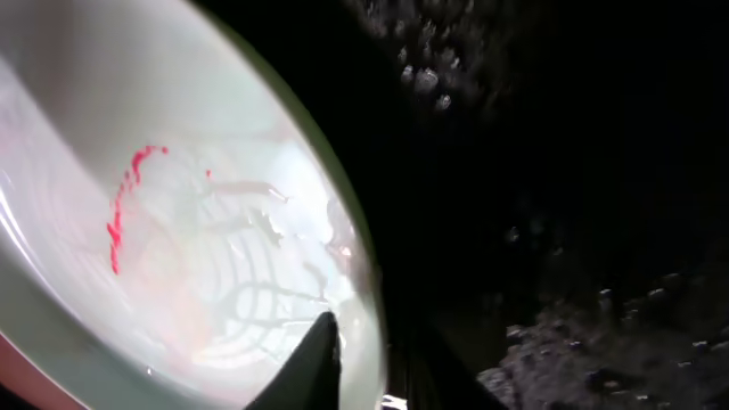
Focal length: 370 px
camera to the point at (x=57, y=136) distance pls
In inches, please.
4.9 in, roughly.
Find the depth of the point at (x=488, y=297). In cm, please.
Somewhere near 9.3 cm.
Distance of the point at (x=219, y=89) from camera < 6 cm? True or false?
False.
